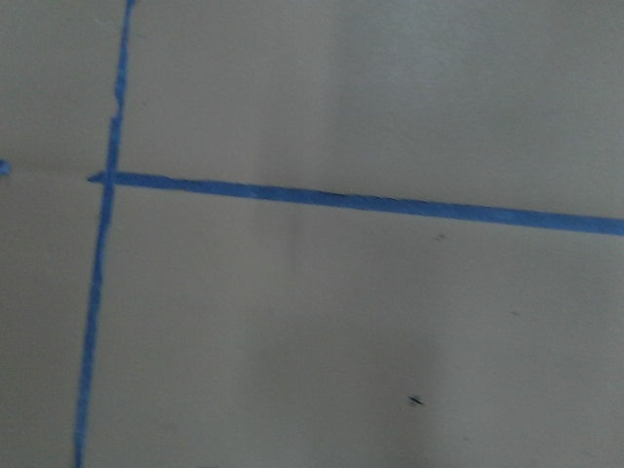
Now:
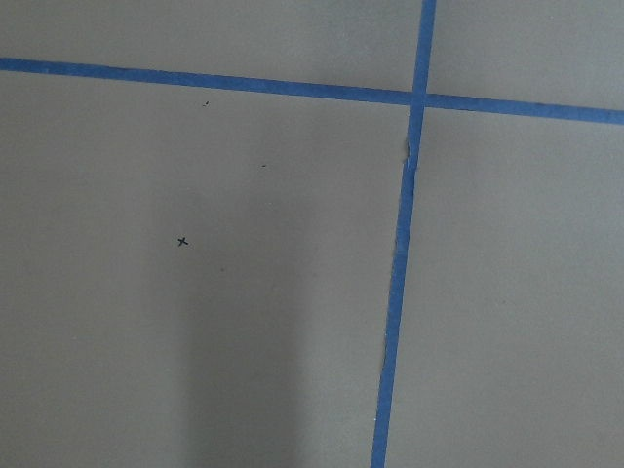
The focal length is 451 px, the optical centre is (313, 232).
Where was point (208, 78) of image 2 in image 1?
[442, 207]
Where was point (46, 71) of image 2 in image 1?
[253, 196]
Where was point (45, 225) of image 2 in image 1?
[248, 369]
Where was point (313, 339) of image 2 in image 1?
out of view
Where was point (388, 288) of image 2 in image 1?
out of view
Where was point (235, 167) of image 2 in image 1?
[475, 312]
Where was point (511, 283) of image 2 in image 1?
out of view
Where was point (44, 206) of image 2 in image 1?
[248, 347]
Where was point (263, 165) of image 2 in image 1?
[511, 311]
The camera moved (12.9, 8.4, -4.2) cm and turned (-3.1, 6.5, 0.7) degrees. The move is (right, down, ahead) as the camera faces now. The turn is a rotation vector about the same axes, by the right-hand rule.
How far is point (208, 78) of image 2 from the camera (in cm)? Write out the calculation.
Match in image 1: (442, 207)
Lens distortion: small
Corrected for the turn = (442, 207) rotated by (3.1, -6.5, -0.7) degrees = (388, 182)
Parallax in x = 388 − 208 = 180 px
Pixels from centre = 388 − 313 = 75 px
Depth = (focal length × move right − pixels from centre × move ahead) / parallax = (451 × 12.9 − 75 × (-4.2)) / 180 = (5817.9 − (-315)) / 180 = 6132.9 / 180 = 34.1 cm
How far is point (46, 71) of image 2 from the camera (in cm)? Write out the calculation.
Match in image 1: (253, 196)
Lens distortion: small
Corrected for the turn = (253, 196) rotated by (3.1, -6.5, -0.7) degrees = (199, 171)
Parallax in x = 199 − 46 = 153 px
Pixels from centre = 199 − 313 = -114 px
Depth = (focal length × move right − pixels from centre × move ahead) / parallax = (451 × 12.9 − (-114) × (-4.2)) / 153 = (5817.9 − 478.8) / 153 = 5339.1 / 153 = 34.9 cm
